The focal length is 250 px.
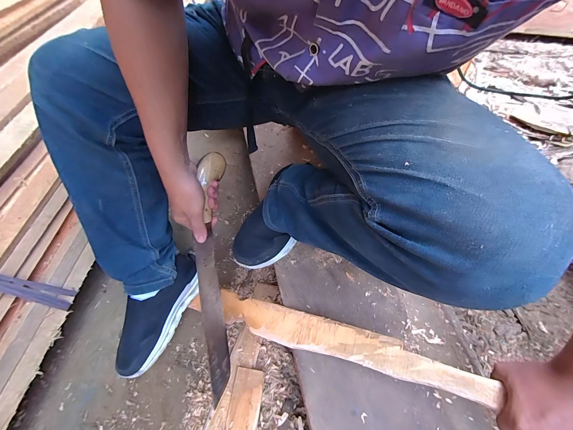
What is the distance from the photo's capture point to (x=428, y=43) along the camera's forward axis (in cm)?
19.3

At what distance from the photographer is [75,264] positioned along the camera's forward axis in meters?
0.49

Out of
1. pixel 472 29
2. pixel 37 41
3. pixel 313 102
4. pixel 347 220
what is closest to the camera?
pixel 472 29

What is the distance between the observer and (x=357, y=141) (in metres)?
0.27

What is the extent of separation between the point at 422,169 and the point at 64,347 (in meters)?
0.72

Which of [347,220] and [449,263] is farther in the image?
[347,220]

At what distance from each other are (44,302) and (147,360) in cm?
20.7

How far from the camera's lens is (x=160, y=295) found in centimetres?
51.7

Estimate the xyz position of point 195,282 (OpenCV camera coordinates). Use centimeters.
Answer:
(-19.9, 14.7, 55.6)

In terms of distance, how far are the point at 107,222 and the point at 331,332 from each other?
417mm

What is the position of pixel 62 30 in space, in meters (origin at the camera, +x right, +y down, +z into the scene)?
(-0.541, -0.446, 0.615)

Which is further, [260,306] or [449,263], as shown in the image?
[260,306]

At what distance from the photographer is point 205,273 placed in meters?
0.43

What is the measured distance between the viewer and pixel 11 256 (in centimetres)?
40.6

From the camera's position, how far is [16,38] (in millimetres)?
530

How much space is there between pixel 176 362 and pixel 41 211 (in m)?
0.40

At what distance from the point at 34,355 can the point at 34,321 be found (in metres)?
0.05

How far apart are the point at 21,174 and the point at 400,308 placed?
0.72 m

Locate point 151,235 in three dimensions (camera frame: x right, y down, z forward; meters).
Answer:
(-0.249, 0.038, 0.470)

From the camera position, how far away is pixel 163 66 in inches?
11.75

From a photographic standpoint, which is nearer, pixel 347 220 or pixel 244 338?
pixel 347 220

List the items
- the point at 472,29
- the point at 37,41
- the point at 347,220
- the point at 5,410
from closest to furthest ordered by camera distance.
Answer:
the point at 472,29, the point at 347,220, the point at 5,410, the point at 37,41

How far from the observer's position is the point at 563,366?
0.889 ft
